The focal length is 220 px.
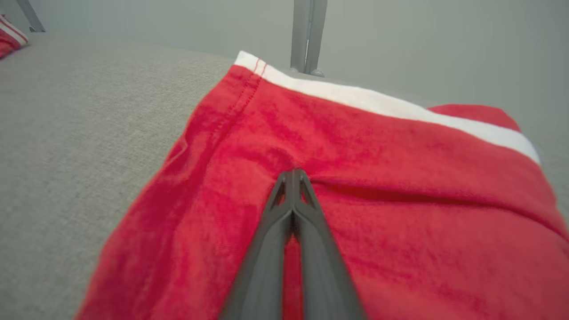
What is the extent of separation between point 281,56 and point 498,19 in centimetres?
45.3

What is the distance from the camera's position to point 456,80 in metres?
0.49

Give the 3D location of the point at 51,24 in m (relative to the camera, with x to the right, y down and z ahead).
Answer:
(-0.855, -0.495, 0.746)

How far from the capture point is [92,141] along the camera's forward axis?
0.15 m

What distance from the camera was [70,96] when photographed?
0.19 metres

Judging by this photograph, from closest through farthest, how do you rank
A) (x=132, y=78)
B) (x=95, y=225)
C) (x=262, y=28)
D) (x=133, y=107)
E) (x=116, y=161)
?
(x=95, y=225) < (x=116, y=161) < (x=133, y=107) < (x=132, y=78) < (x=262, y=28)

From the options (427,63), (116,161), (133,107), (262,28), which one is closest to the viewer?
(116,161)

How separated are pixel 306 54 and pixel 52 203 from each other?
1.854 ft

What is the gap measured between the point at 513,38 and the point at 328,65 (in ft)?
1.22

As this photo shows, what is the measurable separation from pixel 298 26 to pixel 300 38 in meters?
0.03

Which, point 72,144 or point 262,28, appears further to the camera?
point 262,28

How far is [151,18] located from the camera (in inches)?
24.33

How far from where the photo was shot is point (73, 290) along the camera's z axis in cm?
8.8

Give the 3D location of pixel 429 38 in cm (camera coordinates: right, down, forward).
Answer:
(30.6, -25.6, 45.4)

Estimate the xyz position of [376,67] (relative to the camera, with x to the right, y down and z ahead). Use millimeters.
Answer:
(222, -221, 528)

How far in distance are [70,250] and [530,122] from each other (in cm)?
79.0

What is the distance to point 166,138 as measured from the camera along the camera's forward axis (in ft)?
0.51

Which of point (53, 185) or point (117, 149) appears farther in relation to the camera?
point (117, 149)

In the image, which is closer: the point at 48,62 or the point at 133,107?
the point at 133,107

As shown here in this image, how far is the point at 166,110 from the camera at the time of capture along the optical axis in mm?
180

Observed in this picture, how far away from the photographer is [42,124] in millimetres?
159

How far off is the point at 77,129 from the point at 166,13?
603 millimetres

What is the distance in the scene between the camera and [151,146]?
0.487 ft
